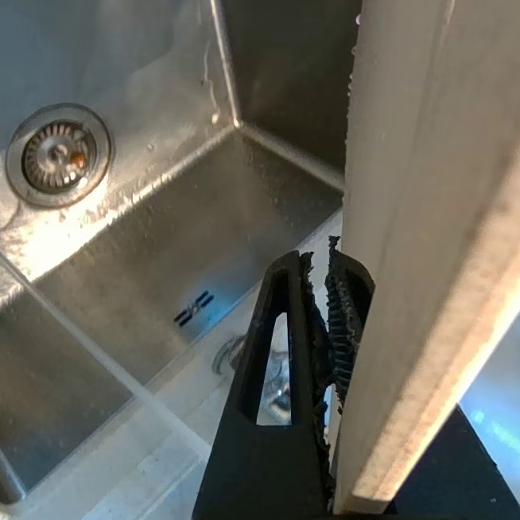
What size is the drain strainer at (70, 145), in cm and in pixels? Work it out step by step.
Actual size ≈ 11.7 cm
Edge pixels: (15, 191), (101, 120)
Size in the image = √((101 - 15)² + (191 - 120)²) = 112 px
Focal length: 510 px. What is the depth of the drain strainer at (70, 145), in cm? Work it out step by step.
Distance = focal length × actual size / size in the image = 510 × 11.7 / 112 = 53.3 cm
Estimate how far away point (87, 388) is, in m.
0.524
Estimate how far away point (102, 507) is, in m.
0.539
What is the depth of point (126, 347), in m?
0.546
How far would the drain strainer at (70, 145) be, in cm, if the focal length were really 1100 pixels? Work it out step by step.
Distance = focal length × actual size / size in the image = 1100 × 11.7 / 112 = 114.9 cm
